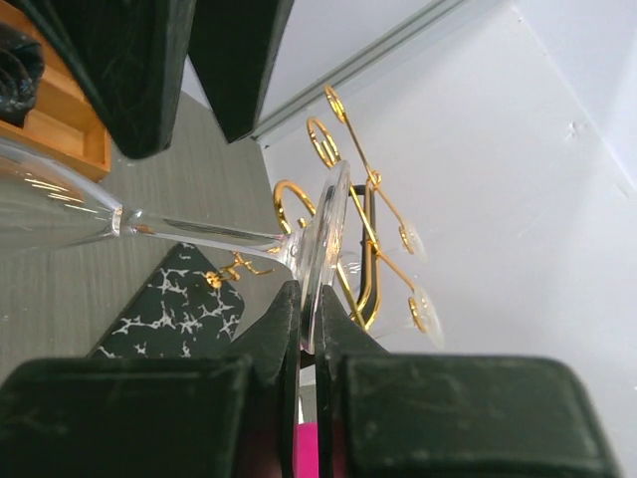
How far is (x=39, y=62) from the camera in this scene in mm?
386

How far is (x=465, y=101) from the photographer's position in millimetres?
731

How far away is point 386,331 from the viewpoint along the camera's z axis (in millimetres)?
710

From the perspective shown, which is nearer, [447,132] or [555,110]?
[555,110]

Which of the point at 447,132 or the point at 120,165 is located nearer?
the point at 120,165

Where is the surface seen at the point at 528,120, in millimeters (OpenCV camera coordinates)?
(370, -211, 667)

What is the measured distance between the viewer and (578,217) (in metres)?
0.60

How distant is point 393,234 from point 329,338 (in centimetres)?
67.3

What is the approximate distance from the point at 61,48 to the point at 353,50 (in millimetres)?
844

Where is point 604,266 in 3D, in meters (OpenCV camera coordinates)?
(0.429, 0.034, 0.569)

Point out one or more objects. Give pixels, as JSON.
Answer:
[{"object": "clear wine glass", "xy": [322, 237]}]

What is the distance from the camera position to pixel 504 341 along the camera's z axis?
2.006ft

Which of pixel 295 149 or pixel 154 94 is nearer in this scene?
pixel 154 94

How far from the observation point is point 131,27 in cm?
9.1

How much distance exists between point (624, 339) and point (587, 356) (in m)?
0.05

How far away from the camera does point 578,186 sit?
60.8 cm

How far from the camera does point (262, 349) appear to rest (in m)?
0.08

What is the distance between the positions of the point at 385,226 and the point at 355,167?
14.8cm
